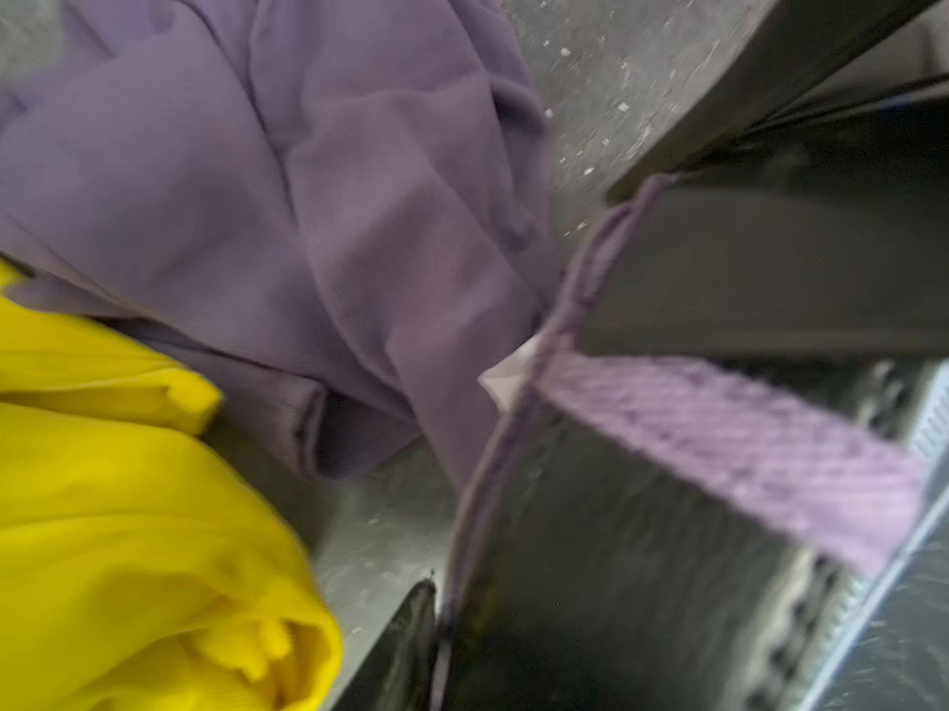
Prompt: Assuming the yellow garment at column 119, row 626 stays put, should the cloth at column 264, row 179 be carried down or up in the picture to reach it?
Response: down

Prompt: Should the gripper move right or left so that it ends up farther from the yellow garment at column 119, row 626?
Response: right

Prompt: In what sideways direction, relative to this photo, does the cloth at column 264, row 179 have to be moved to line up with the gripper?
Response: right

Prompt: Does moving the gripper forward 10 inches result in the fingertips stopping short of the cloth at column 264, row 179? True or false?
Response: false

